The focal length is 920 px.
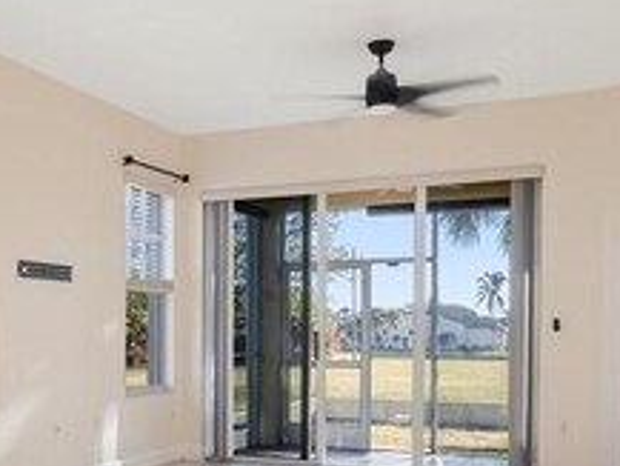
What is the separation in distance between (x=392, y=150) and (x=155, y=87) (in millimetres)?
2107

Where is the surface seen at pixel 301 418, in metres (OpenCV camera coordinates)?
(-0.09, 1.69, 8.32)

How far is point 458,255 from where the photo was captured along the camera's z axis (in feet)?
26.7

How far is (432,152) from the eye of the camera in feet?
25.8

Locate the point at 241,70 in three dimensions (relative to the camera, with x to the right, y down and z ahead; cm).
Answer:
(-51, -113, 663)

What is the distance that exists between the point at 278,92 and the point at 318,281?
6.18 ft

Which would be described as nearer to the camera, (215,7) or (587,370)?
(215,7)

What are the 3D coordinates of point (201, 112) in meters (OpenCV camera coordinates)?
(-0.93, -0.99, 7.78)

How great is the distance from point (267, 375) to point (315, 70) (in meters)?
3.09

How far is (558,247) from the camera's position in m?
7.55

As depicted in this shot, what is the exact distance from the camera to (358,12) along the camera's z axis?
5650mm

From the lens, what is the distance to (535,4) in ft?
18.7

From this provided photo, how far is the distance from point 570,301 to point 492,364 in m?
0.89

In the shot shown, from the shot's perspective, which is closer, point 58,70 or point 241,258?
point 58,70

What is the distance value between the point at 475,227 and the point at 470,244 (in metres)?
0.15

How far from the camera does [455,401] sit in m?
8.26

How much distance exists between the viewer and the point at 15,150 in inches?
238

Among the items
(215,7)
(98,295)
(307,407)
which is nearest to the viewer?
(215,7)

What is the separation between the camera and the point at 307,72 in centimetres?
675

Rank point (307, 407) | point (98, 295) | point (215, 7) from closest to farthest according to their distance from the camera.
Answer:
point (215, 7), point (98, 295), point (307, 407)

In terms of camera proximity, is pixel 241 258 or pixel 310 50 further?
pixel 241 258

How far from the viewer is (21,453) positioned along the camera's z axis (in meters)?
5.90

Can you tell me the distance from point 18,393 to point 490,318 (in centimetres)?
401
